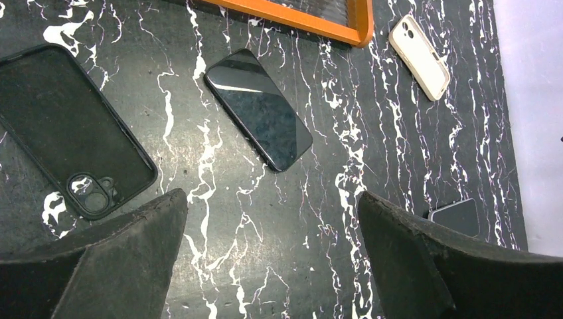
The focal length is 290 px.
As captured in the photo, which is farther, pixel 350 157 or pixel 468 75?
pixel 468 75

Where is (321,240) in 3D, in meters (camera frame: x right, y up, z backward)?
(0.058, -0.101, -0.374)

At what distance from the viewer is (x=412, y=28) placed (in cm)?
51.2

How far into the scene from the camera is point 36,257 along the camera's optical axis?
0.063 metres

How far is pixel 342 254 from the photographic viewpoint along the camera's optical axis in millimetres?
388

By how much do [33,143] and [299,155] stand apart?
0.269 m

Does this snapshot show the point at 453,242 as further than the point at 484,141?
No

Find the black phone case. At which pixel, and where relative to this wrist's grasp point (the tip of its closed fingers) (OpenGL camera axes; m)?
[72,129], offset (-0.179, 0.047, -0.104)

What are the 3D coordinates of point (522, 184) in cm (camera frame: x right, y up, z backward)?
(57.6, -5.2, -66.3)

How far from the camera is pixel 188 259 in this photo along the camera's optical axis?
0.293m

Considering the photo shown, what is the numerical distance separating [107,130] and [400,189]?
41.0 cm

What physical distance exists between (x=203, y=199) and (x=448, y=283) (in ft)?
0.868

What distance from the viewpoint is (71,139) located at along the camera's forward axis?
0.252 metres

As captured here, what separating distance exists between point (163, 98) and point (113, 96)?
0.046 meters

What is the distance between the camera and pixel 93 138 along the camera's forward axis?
0.260 m

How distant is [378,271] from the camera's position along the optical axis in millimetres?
119

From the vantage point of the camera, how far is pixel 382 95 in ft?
1.504

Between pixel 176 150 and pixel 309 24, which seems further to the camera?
pixel 309 24
